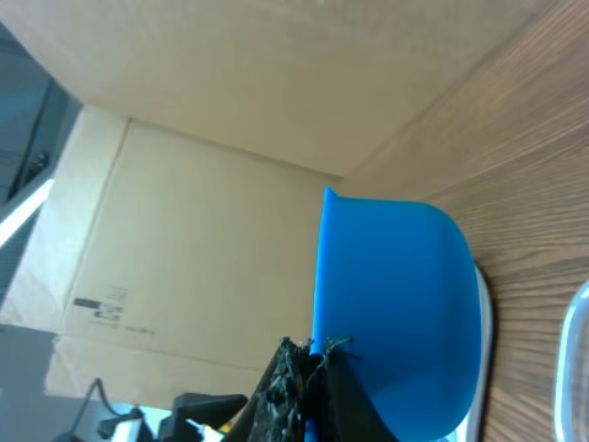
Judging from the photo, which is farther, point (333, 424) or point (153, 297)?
point (153, 297)

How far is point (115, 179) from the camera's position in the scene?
3.651 ft

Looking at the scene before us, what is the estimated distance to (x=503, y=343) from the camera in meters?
0.341

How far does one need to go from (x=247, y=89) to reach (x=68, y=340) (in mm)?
801

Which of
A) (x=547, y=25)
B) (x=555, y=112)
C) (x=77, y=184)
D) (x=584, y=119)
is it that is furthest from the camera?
(x=77, y=184)

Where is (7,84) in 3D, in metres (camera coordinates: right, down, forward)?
(-1.796, -0.861, 2.603)

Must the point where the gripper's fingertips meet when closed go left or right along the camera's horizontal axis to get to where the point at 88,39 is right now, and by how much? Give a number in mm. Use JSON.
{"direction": "left", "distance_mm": 368}

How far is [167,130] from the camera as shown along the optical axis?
115.4 centimetres

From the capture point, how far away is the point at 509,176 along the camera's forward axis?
38.6cm

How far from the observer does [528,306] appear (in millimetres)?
322

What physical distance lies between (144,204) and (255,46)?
65.8 centimetres

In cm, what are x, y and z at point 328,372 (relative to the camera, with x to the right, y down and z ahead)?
(0.7, 2.9, 7.6)

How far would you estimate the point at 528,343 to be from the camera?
1.026ft

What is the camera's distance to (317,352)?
0.089 m

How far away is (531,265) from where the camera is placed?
0.329 meters

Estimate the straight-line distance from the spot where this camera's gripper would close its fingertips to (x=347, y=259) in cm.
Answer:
2.9

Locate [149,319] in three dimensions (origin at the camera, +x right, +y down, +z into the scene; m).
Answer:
(-0.388, 0.265, 1.096)

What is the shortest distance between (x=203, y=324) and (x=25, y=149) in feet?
7.440

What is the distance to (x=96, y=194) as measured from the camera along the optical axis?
3.613 feet

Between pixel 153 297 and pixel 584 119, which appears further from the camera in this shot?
pixel 153 297

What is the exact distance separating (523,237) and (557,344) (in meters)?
0.101

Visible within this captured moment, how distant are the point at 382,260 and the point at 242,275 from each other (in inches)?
42.08

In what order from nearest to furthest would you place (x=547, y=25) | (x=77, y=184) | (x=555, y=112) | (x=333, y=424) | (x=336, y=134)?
(x=333, y=424), (x=555, y=112), (x=547, y=25), (x=336, y=134), (x=77, y=184)

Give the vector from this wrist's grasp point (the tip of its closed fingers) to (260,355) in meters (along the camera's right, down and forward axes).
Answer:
(-0.100, 0.348, 1.049)

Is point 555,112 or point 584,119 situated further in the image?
point 555,112

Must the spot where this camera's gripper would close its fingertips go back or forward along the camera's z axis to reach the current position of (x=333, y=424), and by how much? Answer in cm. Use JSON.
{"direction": "back", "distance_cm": 3.4}

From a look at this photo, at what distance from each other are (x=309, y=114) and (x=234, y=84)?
0.156m
